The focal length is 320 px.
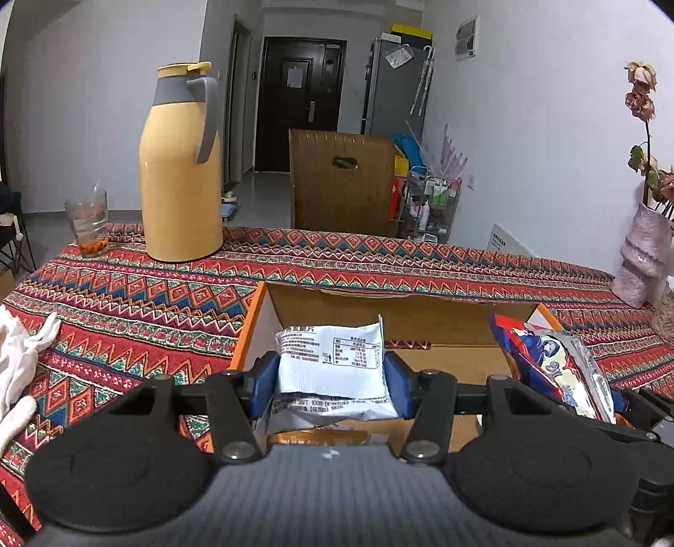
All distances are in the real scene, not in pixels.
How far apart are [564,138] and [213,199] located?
1250 millimetres

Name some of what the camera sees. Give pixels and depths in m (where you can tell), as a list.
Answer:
- tall yellow thermos jug (181, 168): 0.392 m
- wooden chair (343, 185): 1.063 m
- white snack packet (332, 362): 0.142 m
- glass (87, 223)
- open cardboard box (404, 304): 0.318 m

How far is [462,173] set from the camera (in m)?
1.848

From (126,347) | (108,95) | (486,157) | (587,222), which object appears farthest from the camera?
(108,95)

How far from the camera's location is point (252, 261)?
0.487 meters

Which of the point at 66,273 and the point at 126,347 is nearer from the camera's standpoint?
the point at 126,347

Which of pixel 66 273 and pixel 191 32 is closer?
pixel 66 273

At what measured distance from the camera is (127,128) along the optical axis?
2.098 meters

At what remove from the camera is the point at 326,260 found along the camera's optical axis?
20.26 inches

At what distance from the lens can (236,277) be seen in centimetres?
43.3

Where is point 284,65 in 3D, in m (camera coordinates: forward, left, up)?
(3.731, 0.685, 3.122)

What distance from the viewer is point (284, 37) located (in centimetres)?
348.9

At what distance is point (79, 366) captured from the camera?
0.246 metres

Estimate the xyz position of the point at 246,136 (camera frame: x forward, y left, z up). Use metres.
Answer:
(3.877, 1.166, 1.973)

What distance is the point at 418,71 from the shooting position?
2.366 m

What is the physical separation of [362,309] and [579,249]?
1.009m

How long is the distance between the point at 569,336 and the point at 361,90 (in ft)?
15.485

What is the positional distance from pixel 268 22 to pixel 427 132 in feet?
9.926
